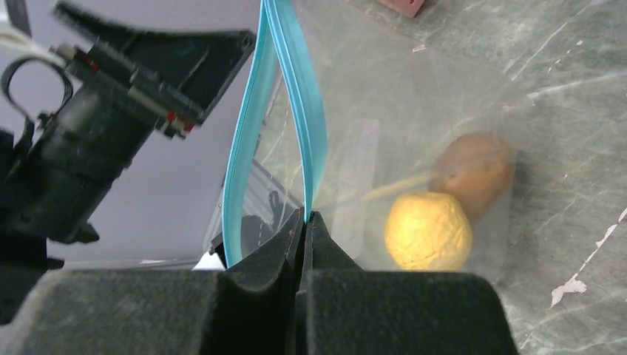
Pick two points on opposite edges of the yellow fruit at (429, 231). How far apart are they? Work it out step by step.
Actual size ≈ 6.8 cm
Edge pixels: (385, 231), (471, 231)
Apparent size = 471 − 385 = 86 px
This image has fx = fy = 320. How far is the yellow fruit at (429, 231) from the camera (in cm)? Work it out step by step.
Distance from the camera = focal length × actual size / apparent size = 320 × 6.8 / 86 = 25.3 cm
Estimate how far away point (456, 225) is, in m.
0.251
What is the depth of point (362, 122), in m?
0.450
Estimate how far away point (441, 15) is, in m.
0.388
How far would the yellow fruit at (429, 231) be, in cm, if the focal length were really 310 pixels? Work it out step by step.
Distance from the camera = focal length × actual size / apparent size = 310 × 6.8 / 86 = 24.5 cm
